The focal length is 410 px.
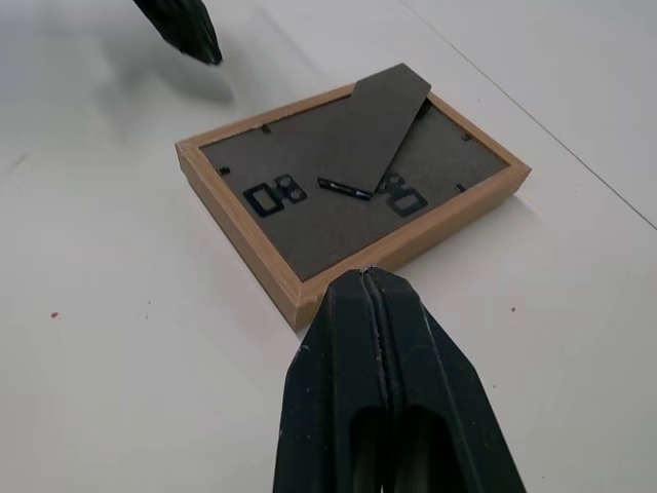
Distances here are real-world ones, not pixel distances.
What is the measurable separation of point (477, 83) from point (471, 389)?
28.4cm

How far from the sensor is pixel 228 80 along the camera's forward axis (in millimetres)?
258

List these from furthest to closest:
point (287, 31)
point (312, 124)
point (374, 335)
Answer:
point (287, 31) > point (312, 124) > point (374, 335)

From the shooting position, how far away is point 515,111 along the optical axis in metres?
0.277

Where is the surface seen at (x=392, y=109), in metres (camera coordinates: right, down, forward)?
(0.039, -0.076, 0.225)

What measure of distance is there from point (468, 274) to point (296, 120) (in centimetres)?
11.7

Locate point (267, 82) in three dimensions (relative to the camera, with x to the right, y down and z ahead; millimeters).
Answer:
(-35, -106, 262)

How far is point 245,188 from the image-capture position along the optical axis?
0.597 ft

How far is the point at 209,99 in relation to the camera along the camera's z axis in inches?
9.66

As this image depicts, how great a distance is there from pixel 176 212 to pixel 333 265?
0.087 m

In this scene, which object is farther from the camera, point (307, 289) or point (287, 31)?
point (287, 31)

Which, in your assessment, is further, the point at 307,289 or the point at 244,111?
the point at 244,111

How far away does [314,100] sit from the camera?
224 mm

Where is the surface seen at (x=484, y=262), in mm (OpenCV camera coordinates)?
(79, 8, 198)

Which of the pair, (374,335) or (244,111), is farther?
(244,111)

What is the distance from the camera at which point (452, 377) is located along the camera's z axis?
0.205 ft

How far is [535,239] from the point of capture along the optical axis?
21.1cm

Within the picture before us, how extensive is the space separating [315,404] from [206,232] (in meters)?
0.144

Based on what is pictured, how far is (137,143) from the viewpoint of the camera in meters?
0.219

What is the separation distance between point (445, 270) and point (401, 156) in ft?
0.200

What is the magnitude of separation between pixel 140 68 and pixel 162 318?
17.4 centimetres

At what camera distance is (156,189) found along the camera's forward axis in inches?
8.00

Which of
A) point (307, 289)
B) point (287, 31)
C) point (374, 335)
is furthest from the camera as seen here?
point (287, 31)
